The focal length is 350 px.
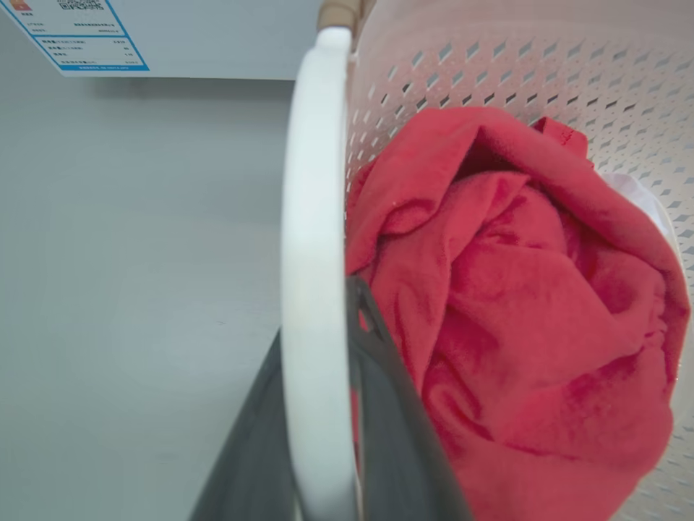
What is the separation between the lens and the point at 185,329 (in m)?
0.23

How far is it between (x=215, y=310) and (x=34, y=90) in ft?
0.71

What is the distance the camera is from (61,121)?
24.8 cm

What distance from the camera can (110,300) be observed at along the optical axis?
235 millimetres

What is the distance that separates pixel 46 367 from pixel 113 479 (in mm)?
88

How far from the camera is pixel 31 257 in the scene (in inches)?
9.05

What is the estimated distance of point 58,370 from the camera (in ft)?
0.72

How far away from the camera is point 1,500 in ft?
0.65

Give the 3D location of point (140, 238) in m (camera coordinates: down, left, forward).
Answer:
(-0.016, 0.148, 0.246)

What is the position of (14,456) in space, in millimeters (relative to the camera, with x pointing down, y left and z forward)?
(129, 219, 206)

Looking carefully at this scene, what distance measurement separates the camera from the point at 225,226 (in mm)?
254

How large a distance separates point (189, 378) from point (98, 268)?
10.1 centimetres

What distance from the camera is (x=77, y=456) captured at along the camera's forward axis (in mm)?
213

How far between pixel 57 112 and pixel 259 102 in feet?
0.49

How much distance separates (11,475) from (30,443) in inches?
0.91

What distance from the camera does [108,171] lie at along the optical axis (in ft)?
0.82

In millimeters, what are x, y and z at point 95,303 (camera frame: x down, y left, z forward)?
(30, 175, 233)

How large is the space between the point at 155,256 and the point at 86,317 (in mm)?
62
